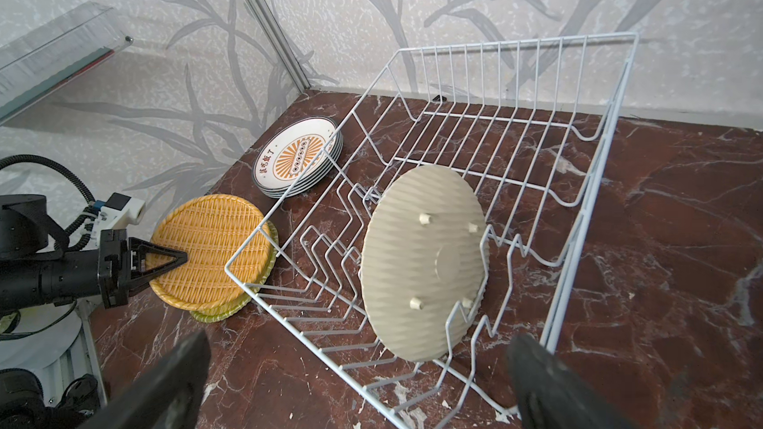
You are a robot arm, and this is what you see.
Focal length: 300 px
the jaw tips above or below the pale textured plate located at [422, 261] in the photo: Below.
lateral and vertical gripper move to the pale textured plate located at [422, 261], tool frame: Right: 6.0 cm, down: 10.3 cm.
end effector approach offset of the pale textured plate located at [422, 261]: 15.1 cm.
